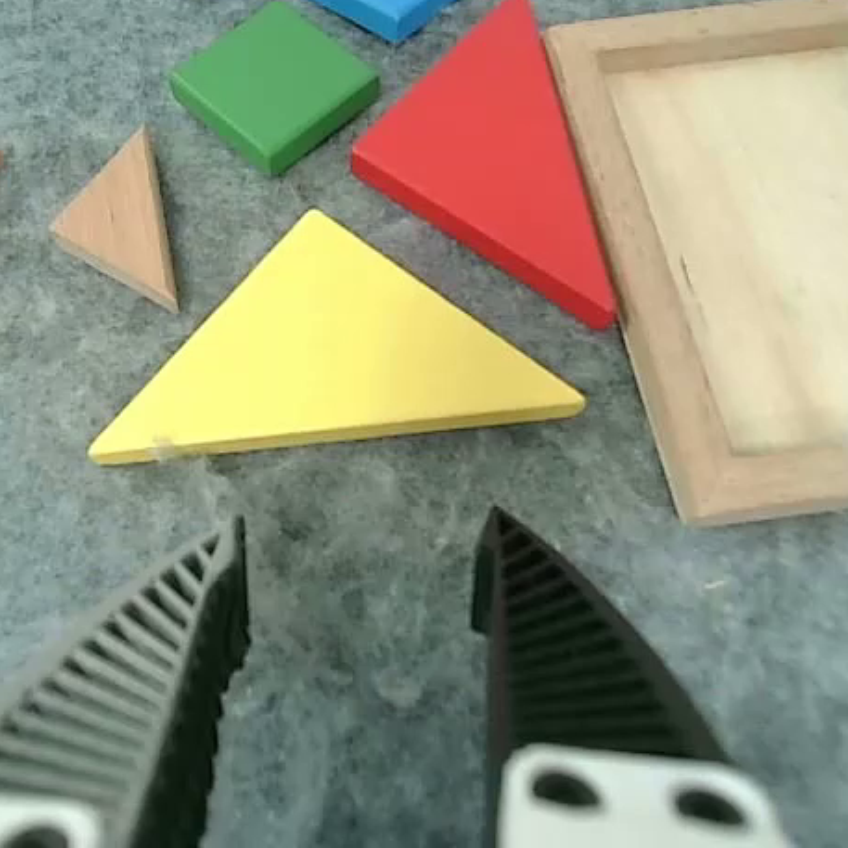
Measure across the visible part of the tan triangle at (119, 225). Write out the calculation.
Real span ≈ 2.4 cm
Edges: (54, 237), (164, 218)
Span in pixels = sqrt((164 - 54)^2 + (237 - 218)^2) = 112 px
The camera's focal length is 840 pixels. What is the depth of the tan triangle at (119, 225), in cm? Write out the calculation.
Distance = focal length * real span / span in pixels = 840 * 2.4 / 112 = 18.0 cm
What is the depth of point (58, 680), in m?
0.09
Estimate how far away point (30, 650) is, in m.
0.15
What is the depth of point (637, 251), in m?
0.16
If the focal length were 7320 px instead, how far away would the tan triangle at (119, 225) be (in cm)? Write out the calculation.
Distance = focal length * real span / span in pixels = 7320 * 2.4 / 112 = 156.9 cm
